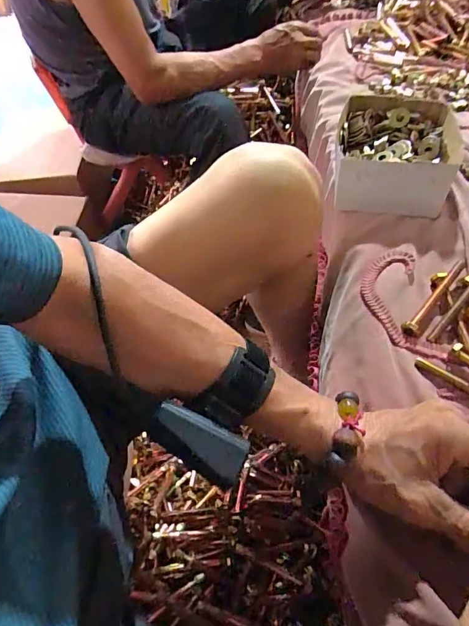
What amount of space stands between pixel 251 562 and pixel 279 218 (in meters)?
0.464

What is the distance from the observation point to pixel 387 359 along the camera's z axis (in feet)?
1.259

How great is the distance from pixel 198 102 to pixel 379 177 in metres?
0.490

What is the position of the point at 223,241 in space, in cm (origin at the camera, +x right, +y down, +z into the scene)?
(-1.0, -6.9, 40.2)

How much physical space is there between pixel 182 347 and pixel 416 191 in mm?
354

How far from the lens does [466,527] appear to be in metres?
0.266

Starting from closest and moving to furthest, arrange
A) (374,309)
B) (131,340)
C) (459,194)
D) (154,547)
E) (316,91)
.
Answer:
(131,340) → (374,309) → (459,194) → (154,547) → (316,91)

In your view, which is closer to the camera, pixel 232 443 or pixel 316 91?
pixel 232 443

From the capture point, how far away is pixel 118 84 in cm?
85.2

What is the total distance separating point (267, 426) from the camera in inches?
11.87

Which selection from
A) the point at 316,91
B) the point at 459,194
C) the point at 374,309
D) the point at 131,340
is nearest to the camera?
the point at 131,340

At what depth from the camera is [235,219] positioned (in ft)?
1.278

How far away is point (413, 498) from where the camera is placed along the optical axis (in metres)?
0.275

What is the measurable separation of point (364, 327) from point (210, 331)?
0.189 meters

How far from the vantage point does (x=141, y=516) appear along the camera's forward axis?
59.6 centimetres

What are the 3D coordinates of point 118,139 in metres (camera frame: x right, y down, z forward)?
(-0.276, -0.413, 1.000)

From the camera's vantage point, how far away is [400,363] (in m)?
0.380

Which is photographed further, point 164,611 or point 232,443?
point 164,611

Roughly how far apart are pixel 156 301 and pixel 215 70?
71.5 cm

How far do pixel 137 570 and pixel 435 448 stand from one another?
1.470 feet

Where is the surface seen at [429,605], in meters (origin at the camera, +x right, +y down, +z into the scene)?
(0.124, 0.186, 0.264)

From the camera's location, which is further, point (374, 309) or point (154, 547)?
point (154, 547)

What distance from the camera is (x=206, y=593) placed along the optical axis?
54.7 centimetres
